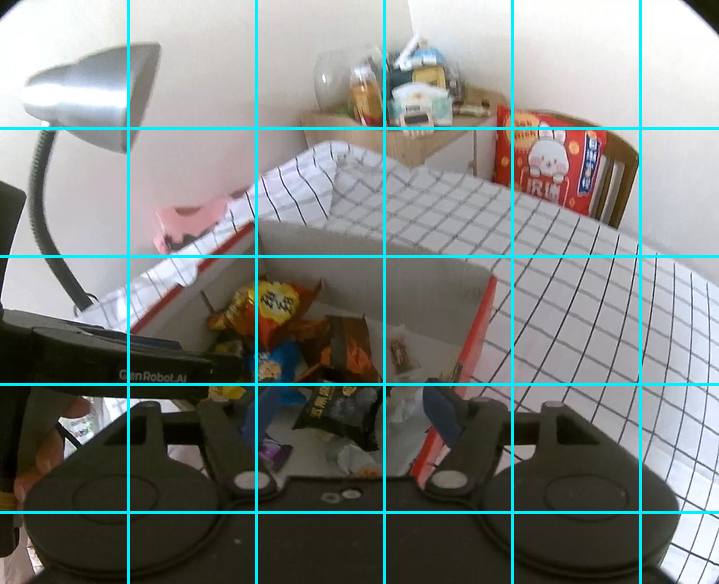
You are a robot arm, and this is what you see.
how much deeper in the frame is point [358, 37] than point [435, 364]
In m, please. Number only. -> 0.412
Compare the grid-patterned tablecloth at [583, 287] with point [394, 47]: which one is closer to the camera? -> grid-patterned tablecloth at [583, 287]
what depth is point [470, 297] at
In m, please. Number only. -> 0.280
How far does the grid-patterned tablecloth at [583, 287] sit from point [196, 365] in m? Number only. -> 0.428
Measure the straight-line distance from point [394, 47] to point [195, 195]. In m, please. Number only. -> 0.798
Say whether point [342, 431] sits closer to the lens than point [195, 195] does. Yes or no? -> yes
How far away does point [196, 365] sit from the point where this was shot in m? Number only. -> 0.137
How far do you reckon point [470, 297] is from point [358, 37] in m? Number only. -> 0.901
